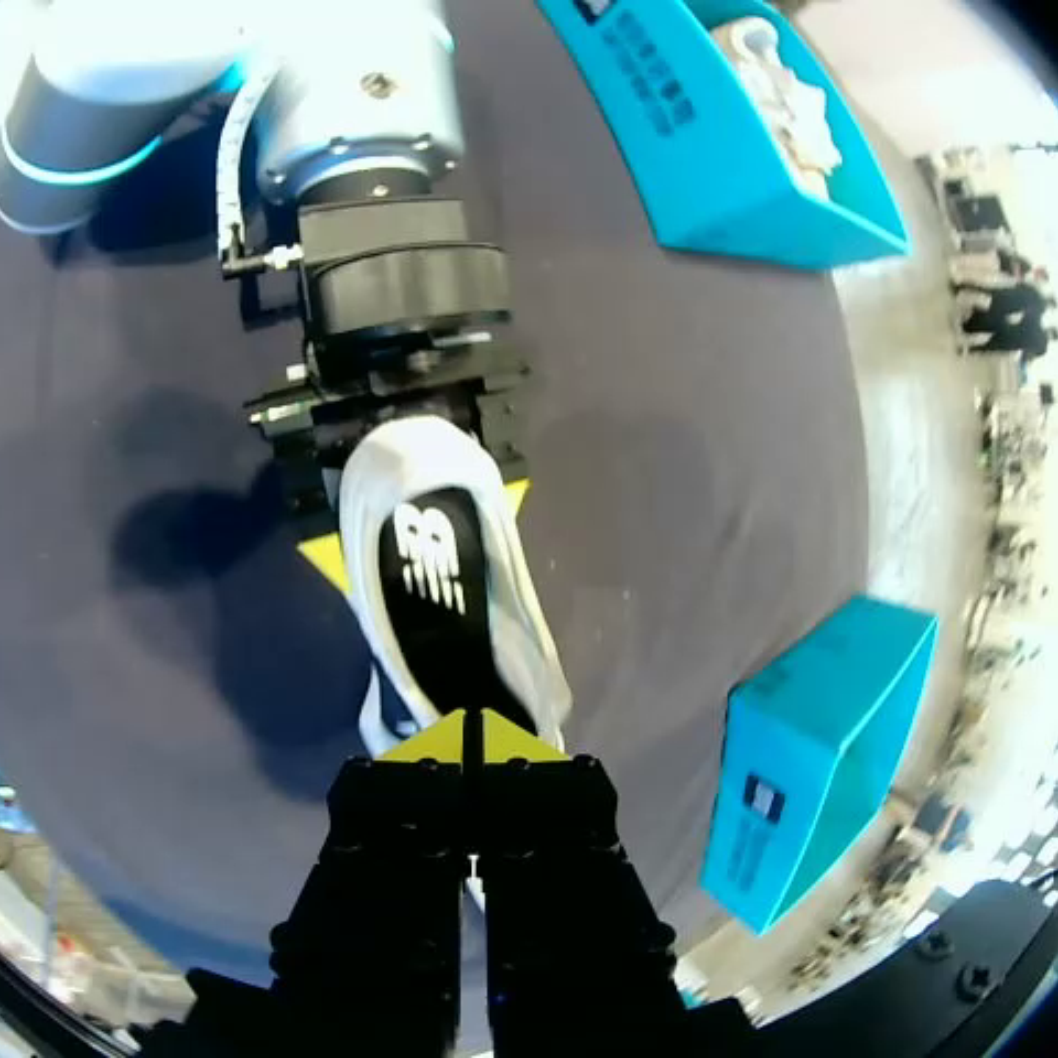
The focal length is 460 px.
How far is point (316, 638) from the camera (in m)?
0.259
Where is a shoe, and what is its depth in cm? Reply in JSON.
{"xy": [441, 596], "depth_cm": 24.0}
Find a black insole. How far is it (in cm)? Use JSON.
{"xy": [433, 545], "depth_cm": 23.4}
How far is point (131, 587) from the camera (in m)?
0.217
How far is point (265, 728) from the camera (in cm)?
25.5
